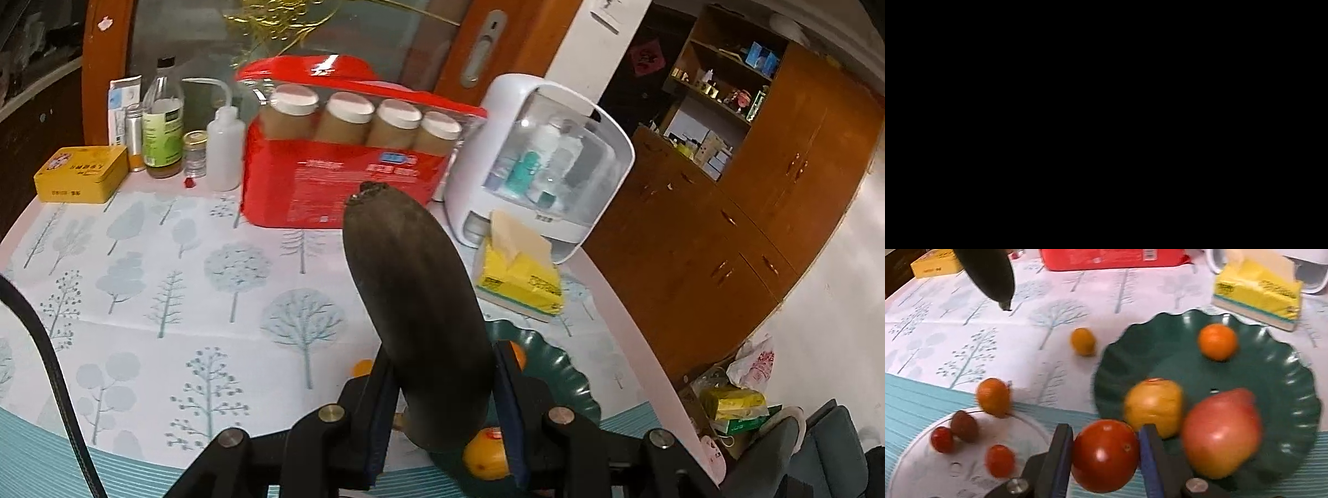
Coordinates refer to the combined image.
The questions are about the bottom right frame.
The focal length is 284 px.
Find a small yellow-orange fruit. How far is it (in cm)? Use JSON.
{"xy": [1083, 340], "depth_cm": 33.6}
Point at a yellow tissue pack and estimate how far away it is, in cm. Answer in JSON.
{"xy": [1257, 291], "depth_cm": 35.1}
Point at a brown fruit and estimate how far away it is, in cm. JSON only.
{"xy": [963, 425], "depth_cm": 24.8}
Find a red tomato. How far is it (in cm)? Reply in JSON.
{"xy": [1104, 455], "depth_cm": 10.9}
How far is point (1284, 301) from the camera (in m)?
0.33
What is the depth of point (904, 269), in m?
1.27
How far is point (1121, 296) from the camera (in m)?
0.45
